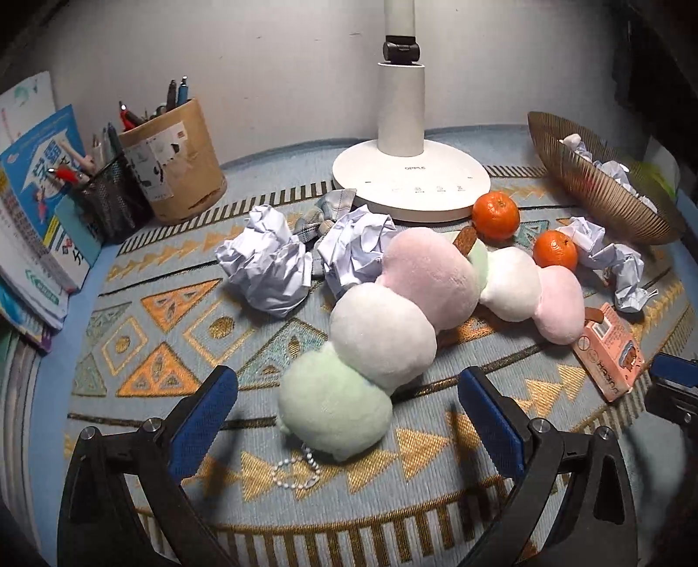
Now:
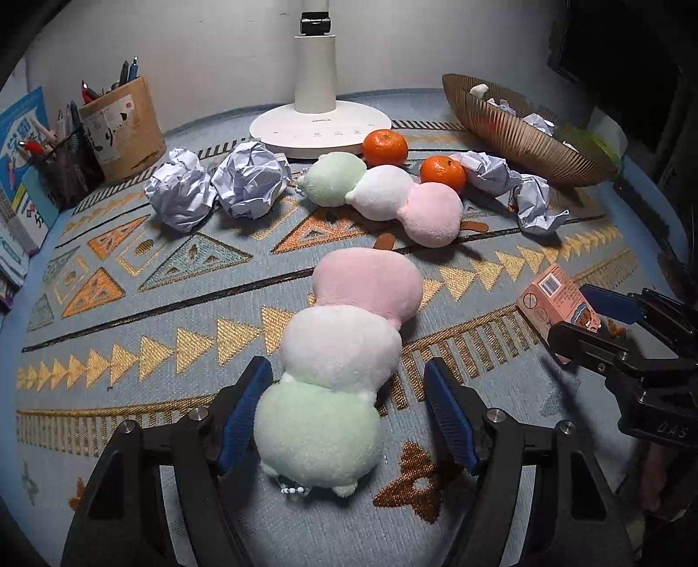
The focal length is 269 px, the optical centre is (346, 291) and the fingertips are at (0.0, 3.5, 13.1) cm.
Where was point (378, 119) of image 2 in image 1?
[474, 169]
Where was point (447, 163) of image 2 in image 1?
[564, 243]
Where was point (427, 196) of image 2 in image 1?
[559, 291]
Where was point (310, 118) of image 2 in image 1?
[401, 164]
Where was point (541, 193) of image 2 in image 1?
[637, 271]
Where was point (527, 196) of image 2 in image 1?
[626, 276]
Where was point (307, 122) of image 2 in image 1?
[400, 170]
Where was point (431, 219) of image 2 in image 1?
[567, 321]
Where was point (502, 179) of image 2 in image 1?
[608, 260]
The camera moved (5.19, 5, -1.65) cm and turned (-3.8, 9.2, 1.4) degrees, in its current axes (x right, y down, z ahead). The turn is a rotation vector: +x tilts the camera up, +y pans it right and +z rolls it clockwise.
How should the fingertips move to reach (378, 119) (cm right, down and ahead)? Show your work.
In image 1: (474, 169)
Lens distortion: too large to triangulate
Depth ≈ 25.4 cm
Right of the camera ≈ 3.6 cm
Down from the camera ≈ -19.2 cm
From the fingertips = (right, down, depth) - fingertips = (3.6, -19.2, 25.4) - (0.0, 3.5, 13.1) = (3.6, -22.7, 12.3) cm
Would closing now pinch that exact spot? no
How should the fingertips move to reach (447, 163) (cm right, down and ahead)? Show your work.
In image 1: (564, 243)
Lens distortion: too large to triangulate
Depth ≈ 17.9 cm
Right of the camera ≈ 7.8 cm
Down from the camera ≈ -9.8 cm
From the fingertips = (right, down, depth) - fingertips = (7.8, -9.8, 17.9) - (0.0, 3.5, 13.1) = (7.8, -13.3, 4.8) cm
Would closing now pinch that exact spot? no
